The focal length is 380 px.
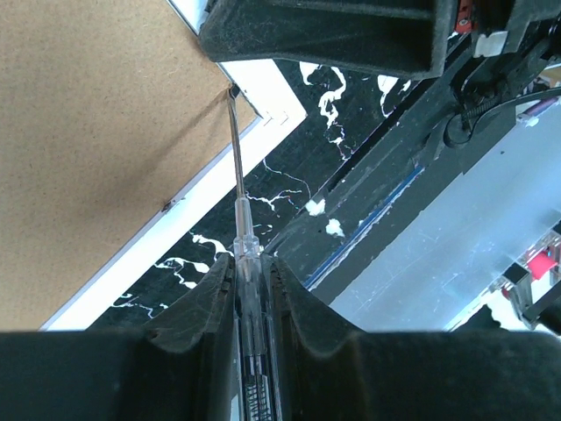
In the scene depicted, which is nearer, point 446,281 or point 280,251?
point 280,251

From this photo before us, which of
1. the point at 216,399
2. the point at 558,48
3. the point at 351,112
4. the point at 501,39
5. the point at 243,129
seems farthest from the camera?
the point at 558,48

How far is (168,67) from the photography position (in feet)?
0.470

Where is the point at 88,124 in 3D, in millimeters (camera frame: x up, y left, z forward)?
(32, 72, 139)

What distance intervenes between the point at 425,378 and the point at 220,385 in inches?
1.97

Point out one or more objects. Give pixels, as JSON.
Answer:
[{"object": "clear-handled screwdriver", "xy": [240, 184]}]

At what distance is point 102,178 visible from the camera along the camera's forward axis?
154 mm

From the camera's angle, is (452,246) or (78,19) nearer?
(78,19)

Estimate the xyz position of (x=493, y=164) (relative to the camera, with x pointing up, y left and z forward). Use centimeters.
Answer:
(4.5, -21.0, 38.3)

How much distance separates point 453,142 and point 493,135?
60mm

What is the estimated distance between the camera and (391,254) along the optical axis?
1.249 ft

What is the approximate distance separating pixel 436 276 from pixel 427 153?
0.239m

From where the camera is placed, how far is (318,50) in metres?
0.126

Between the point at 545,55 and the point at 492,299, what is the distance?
54.6cm

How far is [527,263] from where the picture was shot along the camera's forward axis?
2.243 feet

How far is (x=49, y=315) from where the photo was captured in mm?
174

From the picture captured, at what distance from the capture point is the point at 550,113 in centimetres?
38.2

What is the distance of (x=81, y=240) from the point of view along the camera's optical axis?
16.5cm
